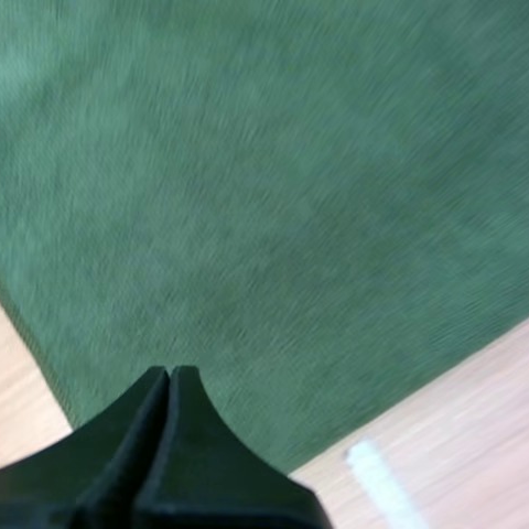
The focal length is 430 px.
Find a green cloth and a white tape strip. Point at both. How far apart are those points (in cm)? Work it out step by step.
Green cloth: pixel (301, 198), depth ≈ 14.3 cm
White tape strip: pixel (373, 473), depth ≈ 14.3 cm
Gap across the image ≈ 9.5 cm
Depth gap = 14.3 - 14.3 = 0.0 cm
Straight-line distance = √(gap across the image² + depth gap²) = √(9.5² + 0.0²) = 9.5 cm
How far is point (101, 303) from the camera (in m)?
0.16
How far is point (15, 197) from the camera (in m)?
0.16
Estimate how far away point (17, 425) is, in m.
0.17
